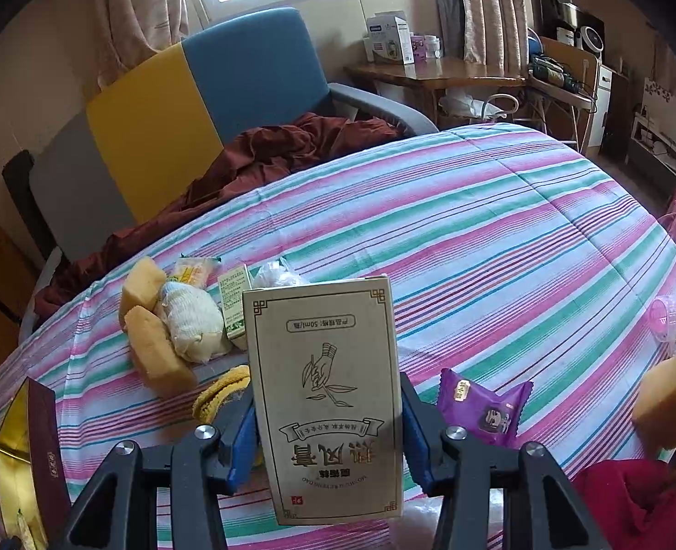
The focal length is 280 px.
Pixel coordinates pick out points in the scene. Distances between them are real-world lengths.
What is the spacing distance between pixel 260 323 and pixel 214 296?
0.213m

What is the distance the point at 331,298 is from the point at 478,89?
3.742 feet

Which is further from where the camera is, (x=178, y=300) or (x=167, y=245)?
(x=167, y=245)

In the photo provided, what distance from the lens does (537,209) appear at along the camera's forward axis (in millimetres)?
285

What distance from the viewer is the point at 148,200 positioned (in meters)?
0.775

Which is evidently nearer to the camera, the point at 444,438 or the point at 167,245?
the point at 444,438

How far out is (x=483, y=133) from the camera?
1.399 feet

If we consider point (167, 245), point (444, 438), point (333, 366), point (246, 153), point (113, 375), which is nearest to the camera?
point (444, 438)

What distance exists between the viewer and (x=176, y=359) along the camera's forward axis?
0.183 meters

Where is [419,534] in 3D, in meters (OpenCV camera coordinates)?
(0.045, 0.135, 0.098)

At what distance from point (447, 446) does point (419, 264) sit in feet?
0.677

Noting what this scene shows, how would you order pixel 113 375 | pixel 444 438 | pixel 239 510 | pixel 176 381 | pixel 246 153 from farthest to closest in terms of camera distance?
pixel 246 153, pixel 113 375, pixel 176 381, pixel 239 510, pixel 444 438

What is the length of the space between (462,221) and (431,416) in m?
0.257

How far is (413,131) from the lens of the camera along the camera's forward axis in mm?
520

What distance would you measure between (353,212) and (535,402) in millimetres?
270

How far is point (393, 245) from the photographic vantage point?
0.282m

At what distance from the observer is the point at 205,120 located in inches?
28.57

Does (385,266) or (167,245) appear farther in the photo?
(167,245)

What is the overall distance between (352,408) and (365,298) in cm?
3.8

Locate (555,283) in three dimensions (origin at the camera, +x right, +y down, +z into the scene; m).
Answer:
(0.213, 0.002, 0.216)

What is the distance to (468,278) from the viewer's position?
0.241 metres

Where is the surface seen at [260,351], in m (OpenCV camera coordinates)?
(-0.027, 0.026, 0.094)

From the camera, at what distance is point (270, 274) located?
0.228 meters
